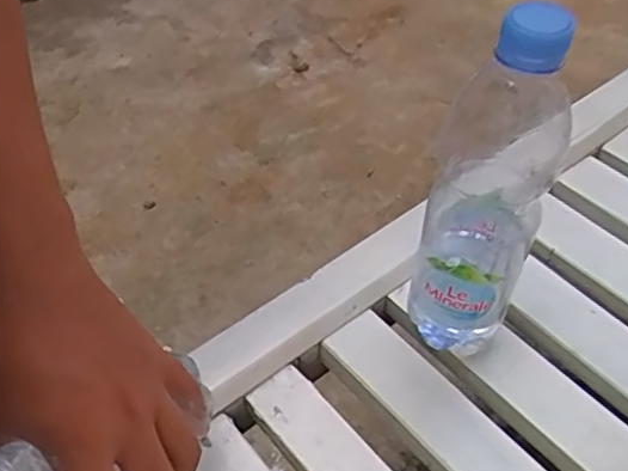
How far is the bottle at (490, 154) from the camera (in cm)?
39.8
